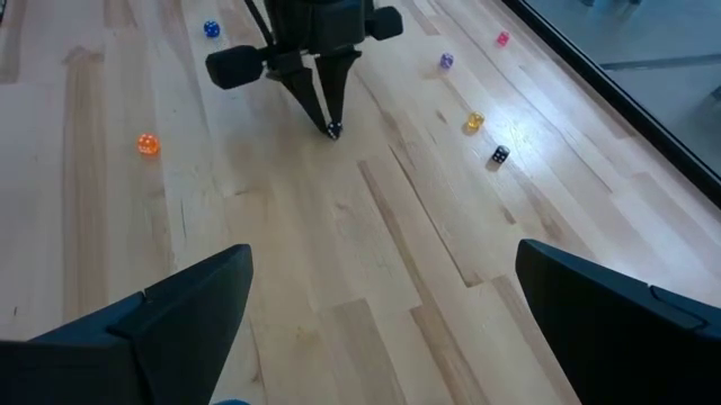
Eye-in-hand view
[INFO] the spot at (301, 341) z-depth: 26.4cm
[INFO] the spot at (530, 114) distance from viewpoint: 47.3cm
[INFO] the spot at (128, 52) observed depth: 41.1cm
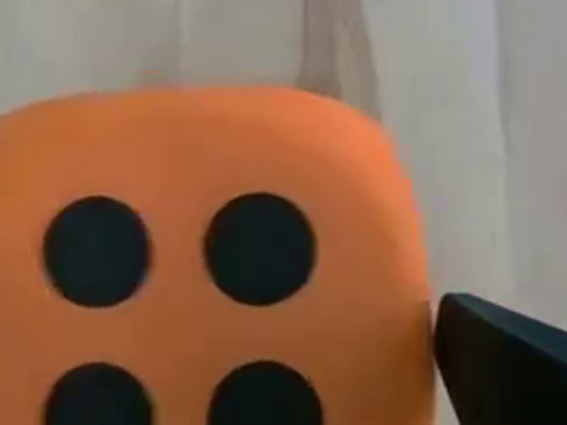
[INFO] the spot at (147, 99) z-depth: 11.1cm
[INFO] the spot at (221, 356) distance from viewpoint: 10.7cm
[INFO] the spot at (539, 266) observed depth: 20.8cm
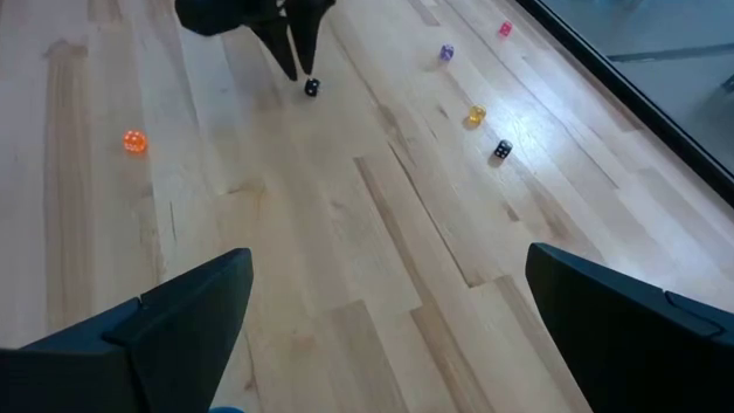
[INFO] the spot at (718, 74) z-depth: 259.2cm
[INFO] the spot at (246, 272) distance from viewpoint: 10.2cm
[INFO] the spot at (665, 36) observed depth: 273.2cm
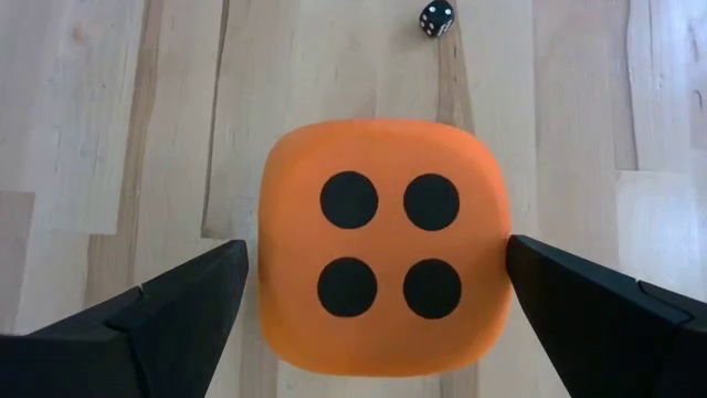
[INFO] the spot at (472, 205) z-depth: 10.8cm
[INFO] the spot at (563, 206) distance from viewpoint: 19.1cm
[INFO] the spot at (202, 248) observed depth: 18.4cm
